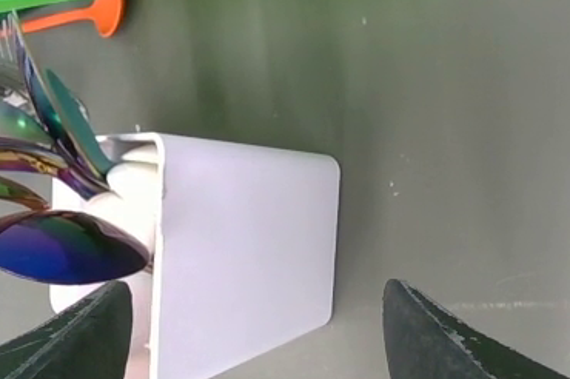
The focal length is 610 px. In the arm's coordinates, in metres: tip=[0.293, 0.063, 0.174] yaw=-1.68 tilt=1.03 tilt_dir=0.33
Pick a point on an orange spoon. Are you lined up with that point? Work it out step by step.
Orange spoon: pixel (105, 11)
Going straight down, the gripper lands at: (456, 258)
Error right in the picture ~ -0.223 m
Error up in the picture ~ 0.153 m
Picture right, in the arm's axes = (cos(yaw), sin(yaw)) = (cos(-1.68), sin(-1.68)) = (-0.109, -0.994)
Picture up, in the arm's axes = (-sin(yaw), cos(yaw)) = (0.994, -0.109)
Move = error right * picture right + error up * picture up = -0.223 * (-0.109, -0.994) + 0.153 * (0.994, -0.109) = (0.176, 0.205) m
Goal = tip + move = (0.293, 0.063) + (0.176, 0.205) = (0.469, 0.268) m
Length of the move = sqrt(0.176**2 + 0.205**2) = 0.270 m
Lined up (within 0.02 m)? 0.270 >= 0.02, so no
